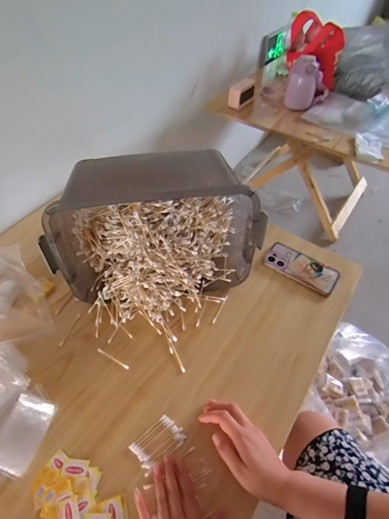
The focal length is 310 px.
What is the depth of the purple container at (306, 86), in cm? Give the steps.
Edges: (305, 55), (305, 110)
Actual size across the view ~ 21.4 cm
Apparent size = 110 - 55 = 55 px
Depth = focal length * actual size / apparent size = 310 * 21.4 / 55 = 120.6 cm
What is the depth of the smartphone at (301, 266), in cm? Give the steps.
Edges: (266, 251), (334, 287)
Actual size across the view ~ 17.5 cm
Apparent size = sqrt((334 - 266)**2 + (287 - 251)**2) = 77 px
Depth = focal length * actual size / apparent size = 310 * 17.5 / 77 = 70.5 cm
